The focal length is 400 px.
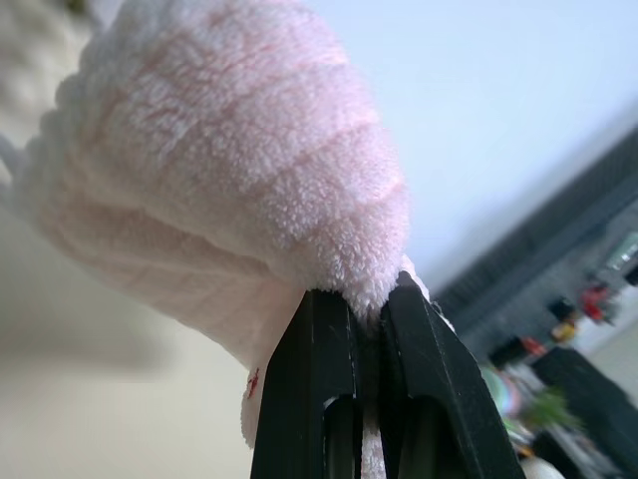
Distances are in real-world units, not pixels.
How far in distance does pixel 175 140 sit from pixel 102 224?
4.5 centimetres

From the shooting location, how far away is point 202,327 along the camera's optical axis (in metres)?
0.127

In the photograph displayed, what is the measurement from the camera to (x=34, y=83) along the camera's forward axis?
11.79 inches

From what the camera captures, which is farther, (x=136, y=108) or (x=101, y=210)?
(x=101, y=210)

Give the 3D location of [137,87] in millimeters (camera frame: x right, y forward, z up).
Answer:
(-33, 71, 28)

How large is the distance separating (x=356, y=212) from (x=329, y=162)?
10 mm

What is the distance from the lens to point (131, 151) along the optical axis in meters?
0.075

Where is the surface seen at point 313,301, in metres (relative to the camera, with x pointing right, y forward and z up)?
(-0.001, 0.071, -0.011)

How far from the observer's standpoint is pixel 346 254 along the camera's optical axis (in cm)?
7.0

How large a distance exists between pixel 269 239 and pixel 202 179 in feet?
0.054

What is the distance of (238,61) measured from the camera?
0.071m

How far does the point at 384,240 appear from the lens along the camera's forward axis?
0.237 ft

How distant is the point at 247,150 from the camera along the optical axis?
70 mm

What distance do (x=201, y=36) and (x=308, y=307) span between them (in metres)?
0.053

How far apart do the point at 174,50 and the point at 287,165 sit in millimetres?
29

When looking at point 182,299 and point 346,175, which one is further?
point 182,299

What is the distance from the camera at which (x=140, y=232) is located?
0.098 m

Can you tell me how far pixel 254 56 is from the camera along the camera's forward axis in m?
0.072

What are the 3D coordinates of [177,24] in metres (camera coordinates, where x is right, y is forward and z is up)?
(-0.026, 0.071, 0.040)

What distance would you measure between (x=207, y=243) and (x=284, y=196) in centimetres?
2.9

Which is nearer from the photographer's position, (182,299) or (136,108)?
(136,108)
